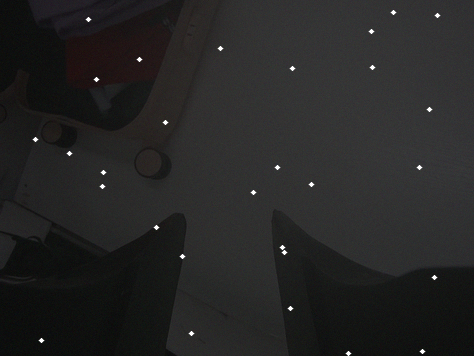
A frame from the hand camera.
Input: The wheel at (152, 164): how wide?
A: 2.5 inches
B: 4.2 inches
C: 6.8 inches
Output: A: 2.5 inches
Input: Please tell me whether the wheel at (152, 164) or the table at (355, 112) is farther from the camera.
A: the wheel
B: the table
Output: A: the wheel
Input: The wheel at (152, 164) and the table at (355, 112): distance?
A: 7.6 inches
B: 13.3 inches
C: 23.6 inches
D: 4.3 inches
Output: B: 13.3 inches
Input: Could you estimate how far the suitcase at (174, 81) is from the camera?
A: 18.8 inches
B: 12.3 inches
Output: A: 18.8 inches
